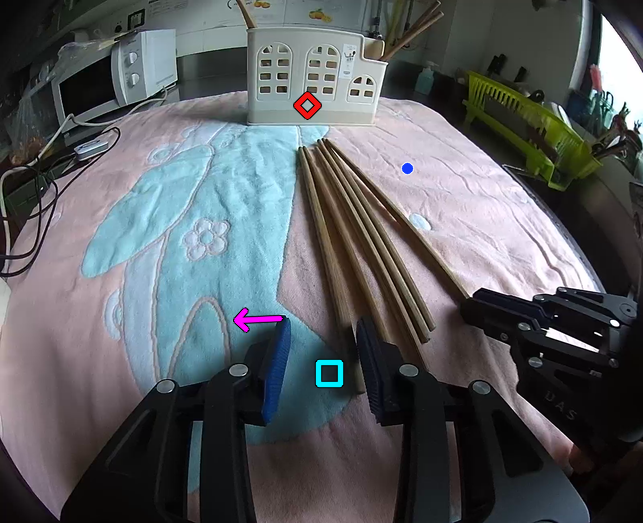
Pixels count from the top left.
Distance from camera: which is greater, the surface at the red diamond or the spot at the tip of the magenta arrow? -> The surface at the red diamond.
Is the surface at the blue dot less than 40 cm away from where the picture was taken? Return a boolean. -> True
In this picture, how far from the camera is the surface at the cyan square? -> 11.6 cm.
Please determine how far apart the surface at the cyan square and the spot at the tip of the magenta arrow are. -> 5.8 cm.
